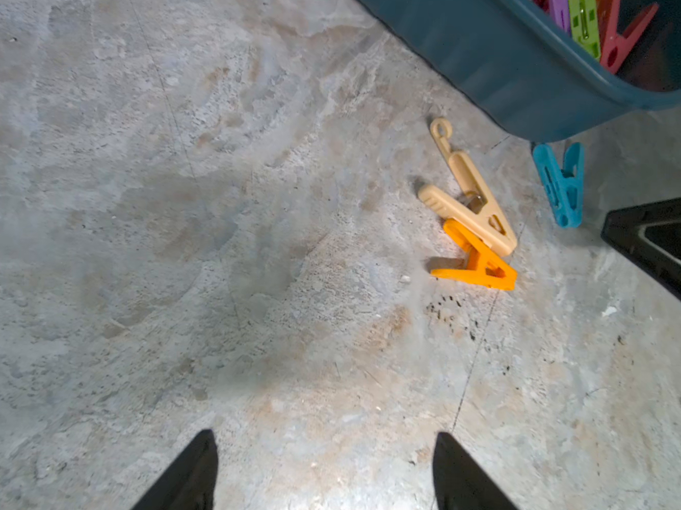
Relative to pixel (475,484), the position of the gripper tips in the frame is higher.
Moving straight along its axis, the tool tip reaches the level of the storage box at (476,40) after 12.7 centimetres.
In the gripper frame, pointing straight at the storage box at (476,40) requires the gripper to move up.
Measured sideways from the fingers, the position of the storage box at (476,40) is 7.3 centimetres to the right.
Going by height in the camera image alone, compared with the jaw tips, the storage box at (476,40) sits higher.
